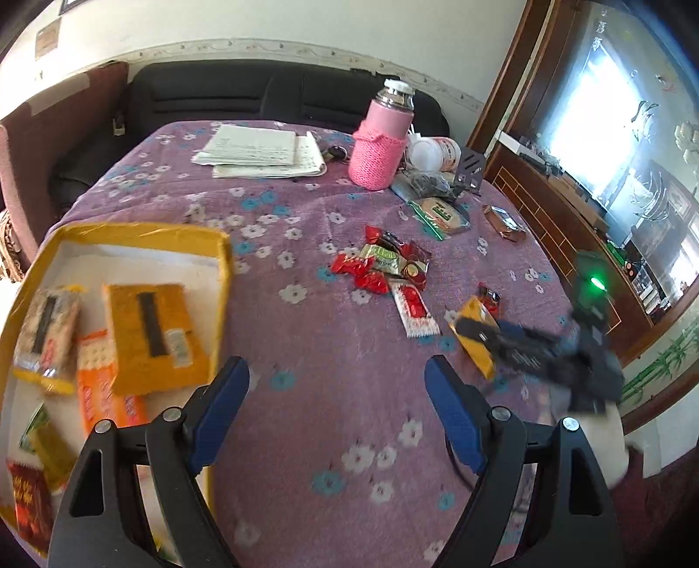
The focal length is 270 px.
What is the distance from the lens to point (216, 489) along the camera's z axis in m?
0.131

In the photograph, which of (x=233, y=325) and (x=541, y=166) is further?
(x=541, y=166)

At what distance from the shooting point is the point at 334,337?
23.6 cm

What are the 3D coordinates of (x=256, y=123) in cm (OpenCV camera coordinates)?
(-17.8, -36.4, 50.5)

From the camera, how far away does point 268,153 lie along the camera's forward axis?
41.2cm

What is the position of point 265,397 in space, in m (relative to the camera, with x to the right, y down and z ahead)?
(-0.054, 0.084, 0.187)

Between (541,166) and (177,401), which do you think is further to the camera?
(541,166)

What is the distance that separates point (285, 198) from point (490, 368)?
0.306 metres

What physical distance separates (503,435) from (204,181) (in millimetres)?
415

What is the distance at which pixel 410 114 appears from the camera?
330mm

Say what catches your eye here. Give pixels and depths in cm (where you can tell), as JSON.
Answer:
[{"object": "brown wrapped cake", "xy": [504, 223], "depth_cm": 43.7}, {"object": "dark sofa", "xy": [262, 97], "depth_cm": 105.6}, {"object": "bagged round biscuit", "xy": [438, 211], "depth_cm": 40.6}, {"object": "pink-sleeved bottle", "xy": [382, 144], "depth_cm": 35.6}, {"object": "wooden cabinet", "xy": [568, 209]}, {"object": "yellow tray", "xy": [222, 271], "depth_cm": 20.0}]

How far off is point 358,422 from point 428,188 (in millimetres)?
402

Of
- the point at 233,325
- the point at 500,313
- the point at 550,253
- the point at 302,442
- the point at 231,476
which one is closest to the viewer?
the point at 231,476

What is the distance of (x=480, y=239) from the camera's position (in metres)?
0.415

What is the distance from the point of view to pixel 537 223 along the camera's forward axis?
89.1 cm

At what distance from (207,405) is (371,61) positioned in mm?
1740

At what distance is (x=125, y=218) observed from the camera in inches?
9.43

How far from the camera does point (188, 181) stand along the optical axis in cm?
32.7
